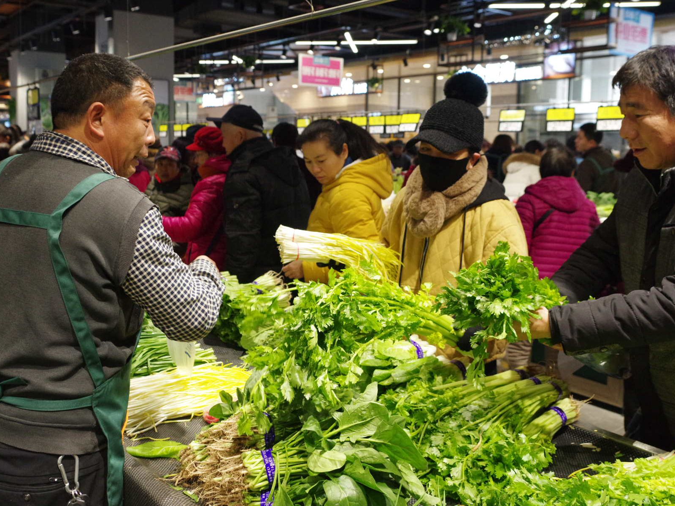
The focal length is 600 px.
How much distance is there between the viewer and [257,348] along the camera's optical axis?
1940 mm

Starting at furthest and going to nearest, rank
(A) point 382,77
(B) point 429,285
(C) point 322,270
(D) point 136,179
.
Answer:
(A) point 382,77 > (D) point 136,179 > (C) point 322,270 > (B) point 429,285

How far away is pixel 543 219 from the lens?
4531 mm

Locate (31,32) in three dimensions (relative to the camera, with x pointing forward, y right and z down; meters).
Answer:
(11.30, -5.85, -4.22)

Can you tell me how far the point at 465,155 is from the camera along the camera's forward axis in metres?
2.56

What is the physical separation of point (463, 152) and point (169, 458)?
64.8 inches

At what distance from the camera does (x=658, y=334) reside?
5.80 feet

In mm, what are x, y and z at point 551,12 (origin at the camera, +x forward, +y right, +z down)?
(12238, 4284, -4831)

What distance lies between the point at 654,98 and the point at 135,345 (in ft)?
5.70

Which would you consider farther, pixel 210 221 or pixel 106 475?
pixel 210 221

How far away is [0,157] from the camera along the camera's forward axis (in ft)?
22.9

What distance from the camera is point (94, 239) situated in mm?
1536

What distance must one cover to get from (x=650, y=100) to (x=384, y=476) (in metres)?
1.37

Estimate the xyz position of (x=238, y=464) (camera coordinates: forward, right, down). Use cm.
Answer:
(169, -28, 60)

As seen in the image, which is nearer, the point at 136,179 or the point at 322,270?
the point at 322,270

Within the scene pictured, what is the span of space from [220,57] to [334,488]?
16272 mm

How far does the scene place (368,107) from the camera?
16.5 metres

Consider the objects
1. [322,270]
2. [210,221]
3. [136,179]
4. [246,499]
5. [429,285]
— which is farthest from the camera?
[136,179]

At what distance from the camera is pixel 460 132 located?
2510 millimetres

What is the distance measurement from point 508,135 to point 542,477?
6579mm

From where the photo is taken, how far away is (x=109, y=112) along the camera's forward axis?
5.60 ft

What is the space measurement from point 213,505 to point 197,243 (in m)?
2.78

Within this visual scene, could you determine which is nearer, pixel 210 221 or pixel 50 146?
pixel 50 146
